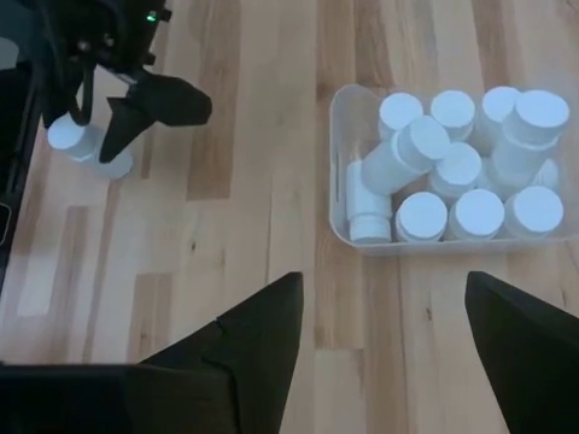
Any idea how wide the bottle at pixel [421, 216] is?
=> 0.037 m
Depth reading at the bottle at pixel [421, 216]?
=> 0.293 m
